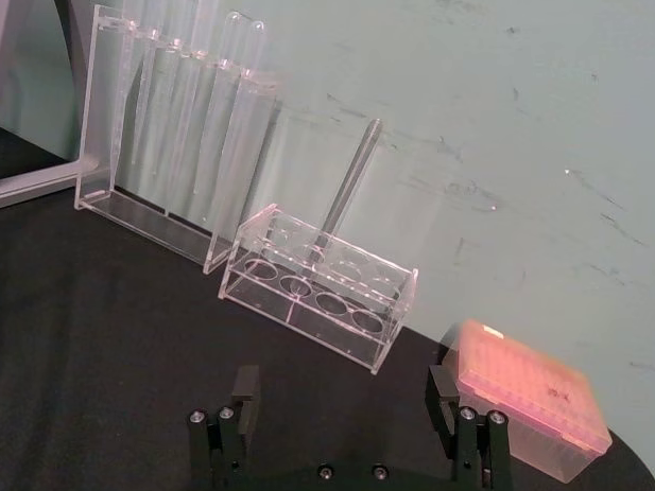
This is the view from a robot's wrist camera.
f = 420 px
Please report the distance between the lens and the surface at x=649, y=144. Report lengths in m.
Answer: Roughly 0.323 m
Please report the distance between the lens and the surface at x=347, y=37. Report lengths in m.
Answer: Roughly 0.356 m
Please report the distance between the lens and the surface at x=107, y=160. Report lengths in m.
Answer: Roughly 0.418 m
